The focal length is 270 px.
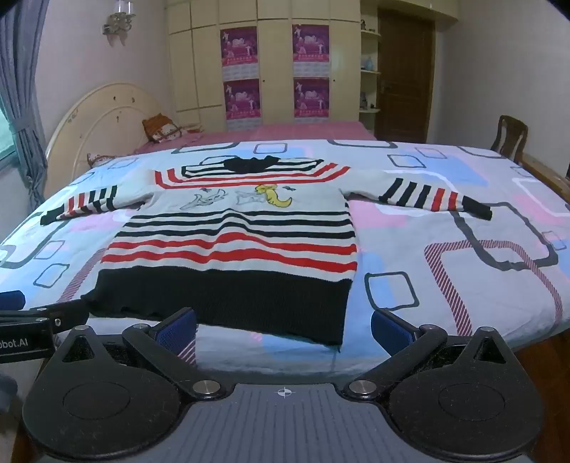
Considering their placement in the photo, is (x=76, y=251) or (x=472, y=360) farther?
(x=76, y=251)

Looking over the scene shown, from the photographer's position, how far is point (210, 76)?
2.30 meters

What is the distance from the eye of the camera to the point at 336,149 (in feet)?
2.59

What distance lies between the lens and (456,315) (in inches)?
10.66

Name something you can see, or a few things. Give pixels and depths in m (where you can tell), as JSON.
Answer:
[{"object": "wooden chair", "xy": [511, 137]}, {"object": "headboard", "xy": [107, 121], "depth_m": 1.349}, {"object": "pink sheet", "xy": [302, 130], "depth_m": 1.938}, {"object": "brown door", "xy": [406, 78], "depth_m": 2.597}]

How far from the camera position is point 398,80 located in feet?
8.60

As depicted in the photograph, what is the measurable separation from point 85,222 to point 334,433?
646mm

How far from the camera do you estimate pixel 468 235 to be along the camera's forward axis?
1.318 ft

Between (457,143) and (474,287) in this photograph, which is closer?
(474,287)

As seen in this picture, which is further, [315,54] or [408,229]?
[315,54]

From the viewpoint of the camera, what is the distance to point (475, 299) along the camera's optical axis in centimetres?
28.6

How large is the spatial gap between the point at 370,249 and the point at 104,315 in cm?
38.1

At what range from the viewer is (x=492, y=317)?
10.13 inches

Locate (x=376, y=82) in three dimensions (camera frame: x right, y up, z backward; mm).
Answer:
(1062, 1923, -2626)

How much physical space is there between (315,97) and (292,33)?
762mm

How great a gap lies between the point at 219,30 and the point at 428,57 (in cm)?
251.0

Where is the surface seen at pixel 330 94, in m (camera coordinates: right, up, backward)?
(0.463, 1.596, -2.490)

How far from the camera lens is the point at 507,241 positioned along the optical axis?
15.05 inches
